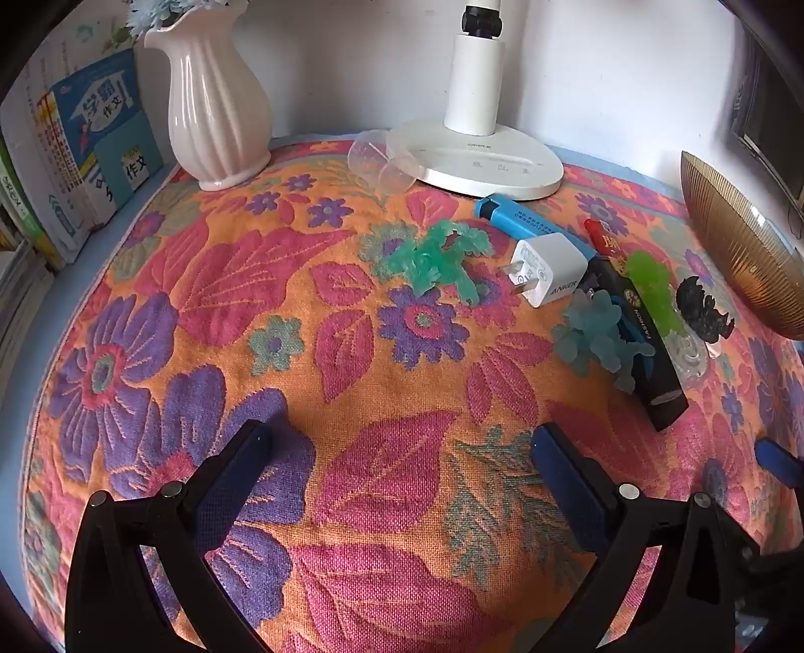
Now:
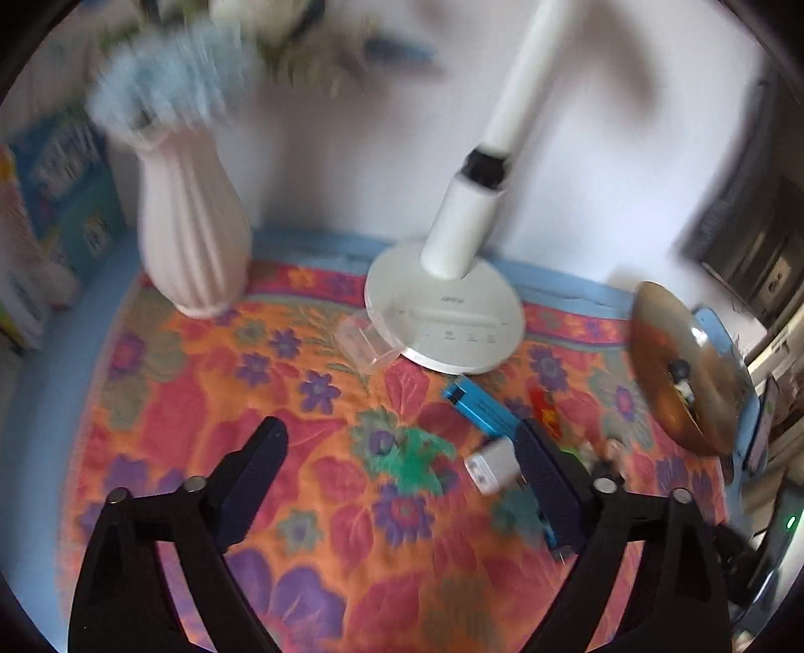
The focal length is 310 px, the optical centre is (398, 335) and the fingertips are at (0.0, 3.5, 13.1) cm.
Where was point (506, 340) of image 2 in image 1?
[544, 174]
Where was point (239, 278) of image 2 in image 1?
[262, 155]
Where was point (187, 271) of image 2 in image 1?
[210, 144]
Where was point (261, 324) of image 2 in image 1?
[278, 178]
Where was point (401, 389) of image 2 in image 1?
[425, 208]
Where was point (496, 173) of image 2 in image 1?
[495, 25]
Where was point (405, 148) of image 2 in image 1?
[413, 41]
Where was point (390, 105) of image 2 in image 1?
[390, 6]
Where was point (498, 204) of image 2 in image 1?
[503, 55]
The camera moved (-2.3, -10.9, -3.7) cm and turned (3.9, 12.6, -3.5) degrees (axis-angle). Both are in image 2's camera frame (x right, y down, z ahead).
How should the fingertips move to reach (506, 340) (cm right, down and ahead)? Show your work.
Match in image 1: (544, 174)
Lens distortion: too large to triangulate
Depth by eye: about 26.4 cm
Right of the camera: about 9.7 cm
Down from the camera: about 0.5 cm
Offset = (right, down, depth) - fingertips = (9.7, 0.5, 26.4) - (0.0, 3.5, 13.1) = (9.7, -3.0, 13.3) cm
Is that point where the fingertips would close? no
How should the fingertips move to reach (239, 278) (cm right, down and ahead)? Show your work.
Match in image 1: (262, 155)
Lens distortion: too large to triangulate
Depth by eye: about 22.6 cm
Right of the camera: about -12.9 cm
Down from the camera: about -4.6 cm
Offset = (right, down, depth) - fingertips = (-12.9, -4.6, 22.6) - (0.0, 3.5, 13.1) = (-12.9, -8.1, 9.5) cm
Is that point where the fingertips would close? no
